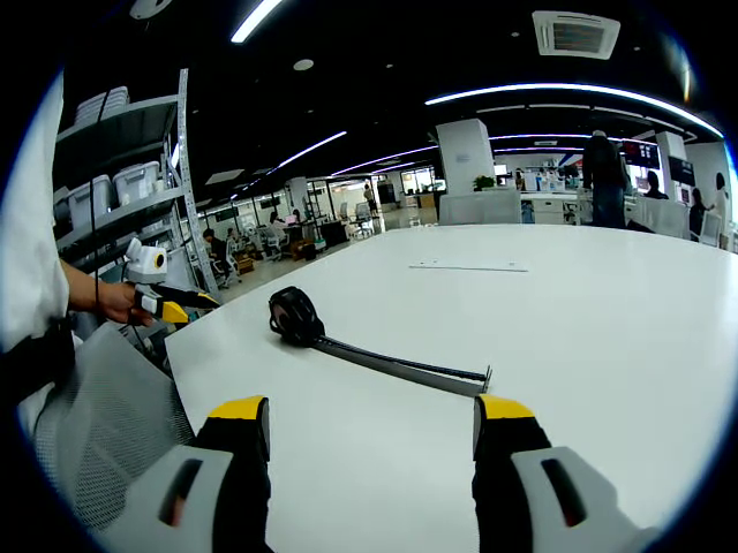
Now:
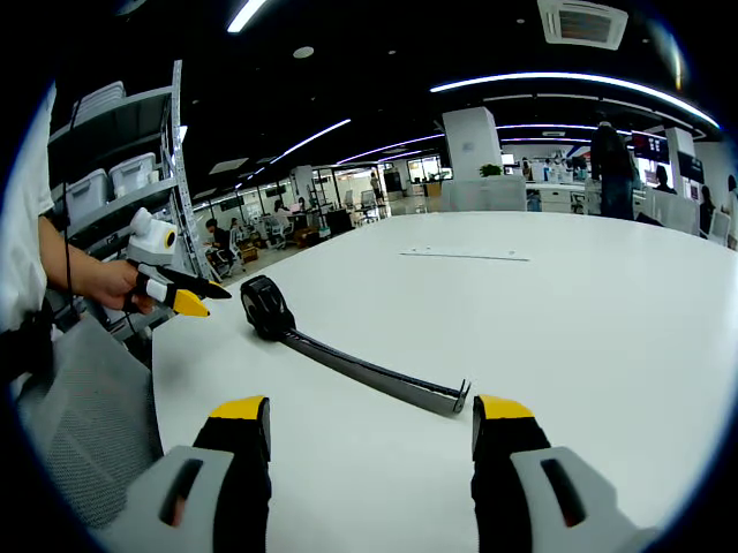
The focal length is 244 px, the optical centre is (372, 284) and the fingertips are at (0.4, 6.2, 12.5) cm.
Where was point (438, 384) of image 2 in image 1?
[465, 370]
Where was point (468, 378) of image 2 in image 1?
[491, 365]
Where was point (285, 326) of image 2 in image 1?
[316, 333]
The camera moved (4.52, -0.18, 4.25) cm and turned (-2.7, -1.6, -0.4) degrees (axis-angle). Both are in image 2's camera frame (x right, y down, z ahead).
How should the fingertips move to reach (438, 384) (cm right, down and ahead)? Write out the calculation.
Match in image 1: (465, 370)
Lens distortion: too large to triangulate
Estimated depth ≈ 19.6 cm
Right of the camera ≈ 5.7 cm
Down from the camera ≈ 8.7 cm
From the fingertips = (right, down, depth) - fingertips = (5.7, 8.7, 19.6) - (0.4, 6.2, 12.5) = (5.3, 2.5, 7.1) cm
If I closed now, would that point be between the fingertips? no
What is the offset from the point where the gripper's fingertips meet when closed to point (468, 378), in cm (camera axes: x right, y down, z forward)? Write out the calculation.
Match in image 1: (491, 365)
Lens distortion: too large to triangulate
Estimated depth ≈ 19.2 cm
Right of the camera ≈ 8.4 cm
Down from the camera ≈ 8.3 cm
From the fingertips = (right, down, depth) - fingertips = (8.4, 8.3, 19.2) - (0.4, 6.2, 12.5) = (8.0, 2.1, 6.7) cm
If I closed now, would that point be between the fingertips? no
